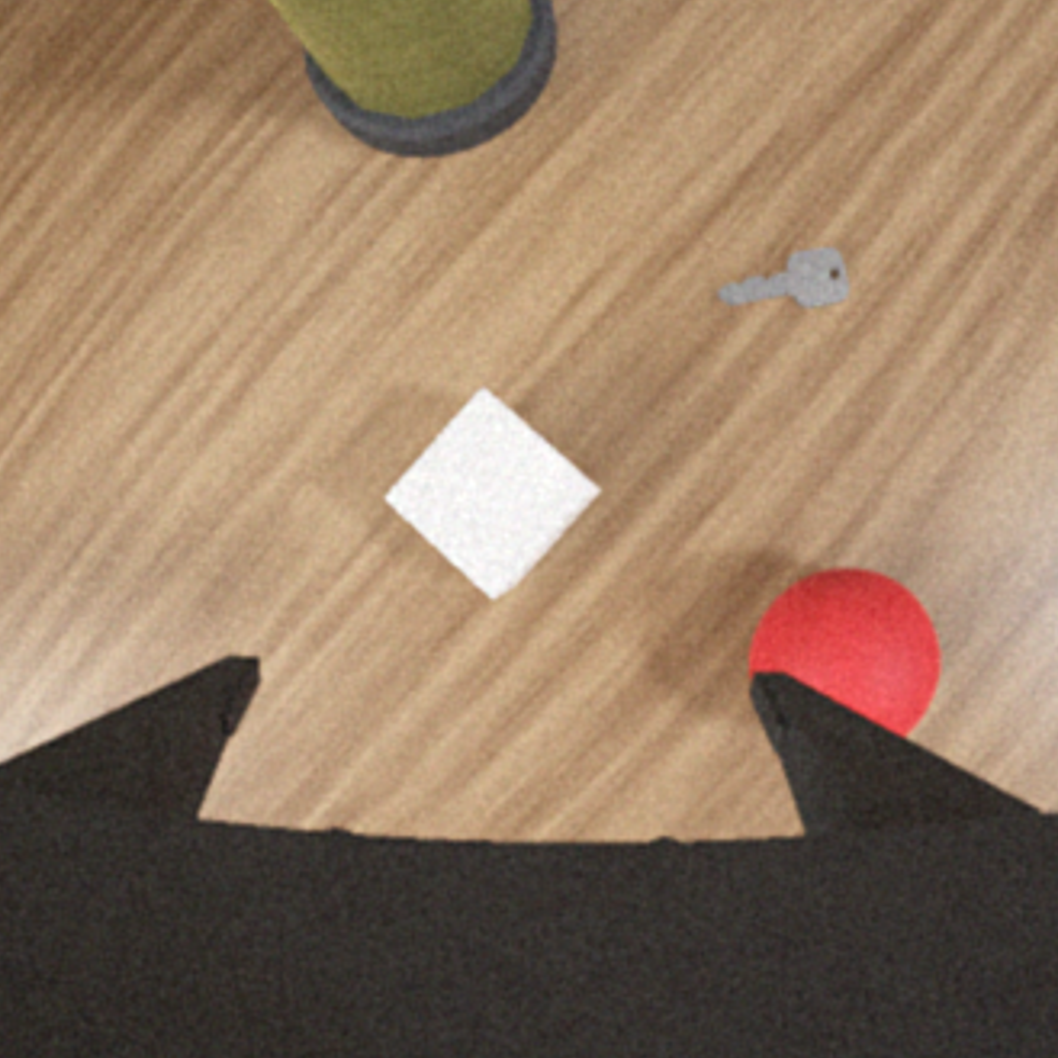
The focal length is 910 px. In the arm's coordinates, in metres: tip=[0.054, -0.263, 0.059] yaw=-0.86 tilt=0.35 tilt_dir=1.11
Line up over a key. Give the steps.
Key: pixel (795, 281)
Going straight down, the gripper lands at: (571, 599)
Gap right in the picture ≈ 0.071 m
Gap up in the picture ≈ 0.104 m
Picture right, in the arm's axes = (cos(yaw), sin(yaw)) = (cos(-0.86), sin(-0.86)) = (0.652, -0.758)
Picture up, in the arm's axes = (-sin(yaw), cos(yaw)) = (0.758, 0.652)
Move = gap right * picture right + gap up * picture up = 0.071 * (0.652, -0.758) + 0.104 * (0.758, 0.652) = (0.125, 0.014) m
New position = tip + move = (0.054, -0.263) + (0.125, 0.014) = (0.179, -0.249) m
Length of the move = sqrt(0.125^2 + 0.014^2) = 0.126 m
Lined up before moving (within 0.02 m)? 0.126 >= 0.02, so no
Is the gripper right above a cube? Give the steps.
Cube: pixel (493, 493)
Going straight down, the gripper lands at: (571, 599)
Gap right in the picture ≈ -0.019 m
Gap up in the picture ≈ 0.033 m
Picture right, in the arm's axes = (cos(yaw), sin(yaw)) = (cos(-0.86), sin(-0.86)) = (0.652, -0.758)
Picture up, in the arm's axes = (-sin(yaw), cos(yaw)) = (0.758, 0.652)
Move = gap right * picture right + gap up * picture up = -0.019 * (0.652, -0.758) + 0.033 * (0.758, 0.652) = (0.013, 0.036) m
New position = tip + move = (0.054, -0.263) + (0.013, 0.036) = (0.067, -0.227) m
Length of the move = sqrt(0.013^2 + 0.036^2) = 0.038 m
Lined up (within 0.02 m)? 0.038 >= 0.02, so no
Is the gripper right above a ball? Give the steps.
Ball: pixel (853, 644)
Going straight down, the gripper lands at: (571, 599)
Gap right in the picture ≈ 0.078 m
Gap up in the picture ≈ -0.005 m
Picture right, in the arm's axes = (cos(yaw), sin(yaw)) = (cos(-0.86), sin(-0.86)) = (0.652, -0.758)
Picture up, in the arm's axes = (-sin(yaw), cos(yaw)) = (0.758, 0.652)
Move = gap right * picture right + gap up * picture up = 0.078 * (0.652, -0.758) + (-0.005) * (0.758, 0.652) = (0.047, -0.062) m
New position = tip + move = (0.054, -0.263) + (0.047, -0.062) = (0.101, -0.325) m
Length of the move = sqrt(0.047^2 + (-0.062)^2) = 0.078 m
Lined up (within 0.02 m)? 0.078 >= 0.02, so no
